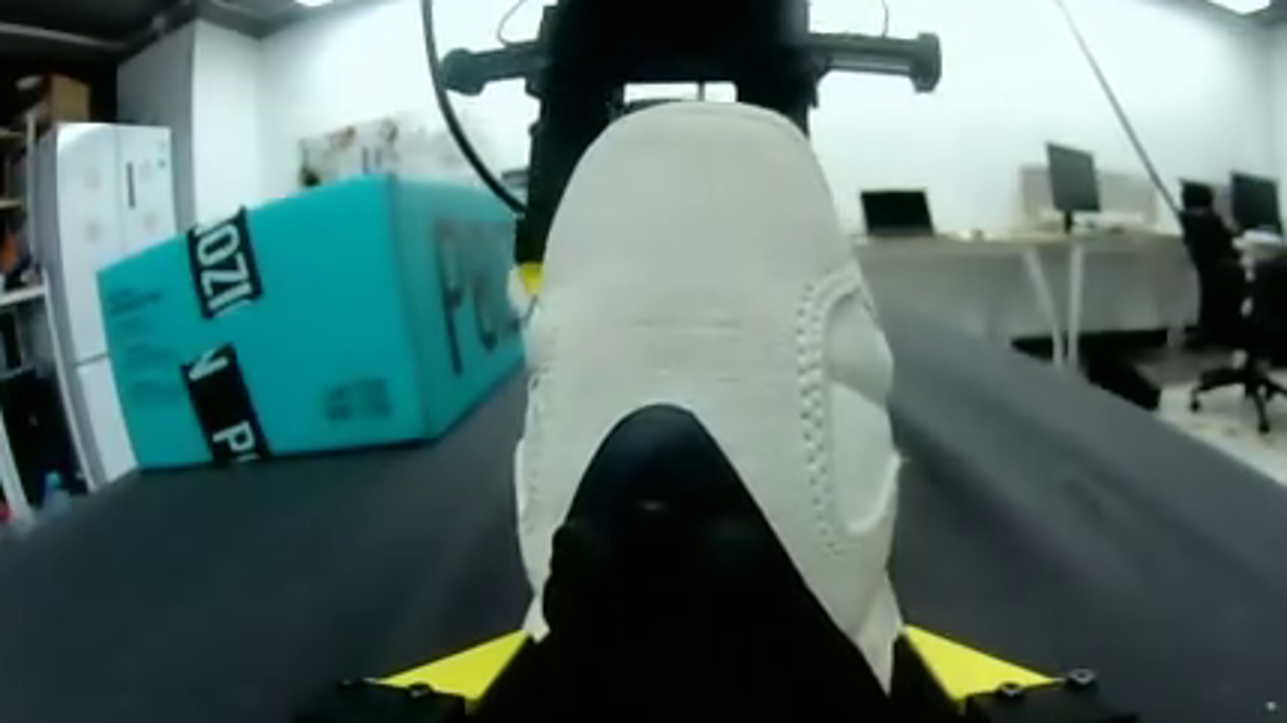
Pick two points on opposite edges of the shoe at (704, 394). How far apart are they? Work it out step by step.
Real size ≈ 5.8 cm
Edges: (529, 394), (886, 394)
Size in the image = 886 − 529 = 357 px
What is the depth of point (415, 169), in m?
2.853
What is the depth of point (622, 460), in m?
0.086
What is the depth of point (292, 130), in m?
2.847
